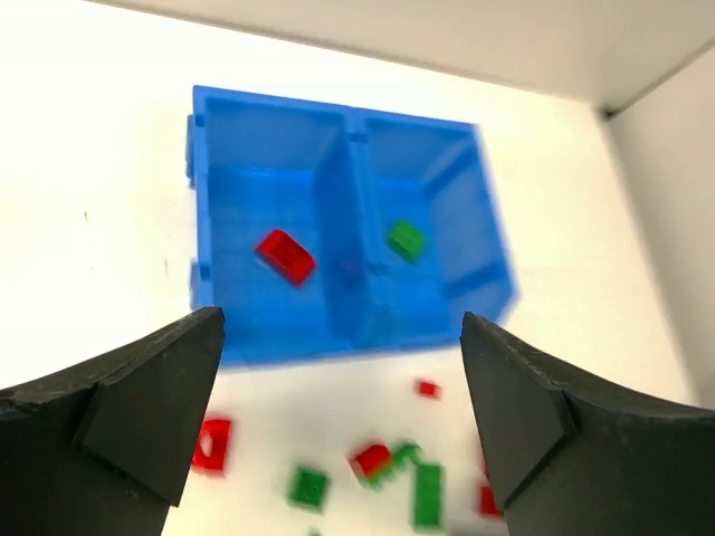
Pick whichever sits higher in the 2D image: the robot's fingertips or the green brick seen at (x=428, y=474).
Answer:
The robot's fingertips are higher in the 2D image.
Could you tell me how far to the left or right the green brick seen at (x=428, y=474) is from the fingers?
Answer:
With respect to the gripper tips, the lateral displacement of the green brick seen at (x=428, y=474) is 8.0 cm to the right.
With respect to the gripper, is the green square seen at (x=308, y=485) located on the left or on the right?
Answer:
To bring the tool in line with the green square seen at (x=308, y=485), nudge it left.
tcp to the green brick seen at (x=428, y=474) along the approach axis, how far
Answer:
The remaining forward travel before the fingers are even with the green brick seen at (x=428, y=474) is 4.6 cm.
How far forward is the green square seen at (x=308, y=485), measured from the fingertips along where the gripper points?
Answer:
Along the gripper's pointing direction, the green square seen at (x=308, y=485) lies ahead of the fingertips by 1.9 cm.
